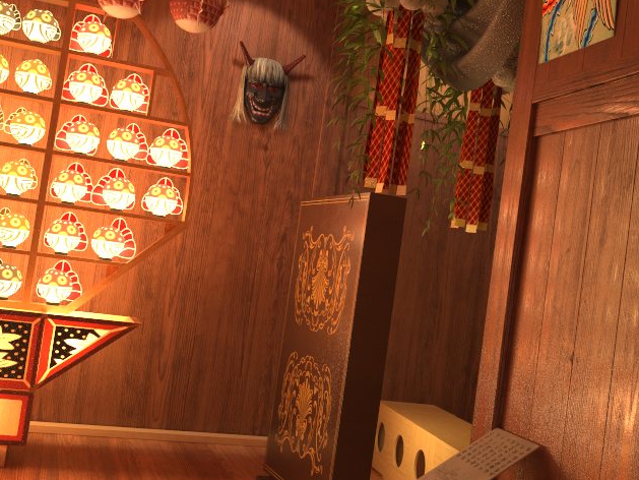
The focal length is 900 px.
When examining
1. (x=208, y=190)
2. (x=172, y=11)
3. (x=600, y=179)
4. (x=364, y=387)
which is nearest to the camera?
(x=600, y=179)

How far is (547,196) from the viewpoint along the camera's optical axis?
97.3 inches

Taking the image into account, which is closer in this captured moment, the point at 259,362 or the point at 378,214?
the point at 378,214

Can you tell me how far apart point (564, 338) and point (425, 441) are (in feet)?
5.34

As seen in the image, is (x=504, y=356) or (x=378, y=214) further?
(x=378, y=214)

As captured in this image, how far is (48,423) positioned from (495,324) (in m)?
2.72

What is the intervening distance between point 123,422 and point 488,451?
2683mm

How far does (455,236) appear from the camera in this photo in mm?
5151

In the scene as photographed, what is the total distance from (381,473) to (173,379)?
1.19 metres

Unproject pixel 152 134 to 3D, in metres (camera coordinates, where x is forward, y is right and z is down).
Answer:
(4.70, -0.85, -0.54)

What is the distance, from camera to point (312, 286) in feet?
12.2

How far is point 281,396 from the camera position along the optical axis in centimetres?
388

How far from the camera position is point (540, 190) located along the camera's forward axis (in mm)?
2510

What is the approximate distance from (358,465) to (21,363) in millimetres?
1496

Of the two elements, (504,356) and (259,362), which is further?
(259,362)

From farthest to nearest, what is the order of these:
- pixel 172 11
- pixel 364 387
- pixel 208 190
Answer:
pixel 208 190
pixel 172 11
pixel 364 387

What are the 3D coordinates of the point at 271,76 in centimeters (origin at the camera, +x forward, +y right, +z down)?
(477, -25, -86)

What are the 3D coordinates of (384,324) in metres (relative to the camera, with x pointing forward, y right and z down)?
(3.29, 0.24, 0.31)

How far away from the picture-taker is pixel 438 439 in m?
3.63

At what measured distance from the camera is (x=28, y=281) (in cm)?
395

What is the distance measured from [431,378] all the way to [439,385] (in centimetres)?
7

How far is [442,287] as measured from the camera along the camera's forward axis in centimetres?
513

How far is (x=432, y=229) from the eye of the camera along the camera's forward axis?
5.11 metres
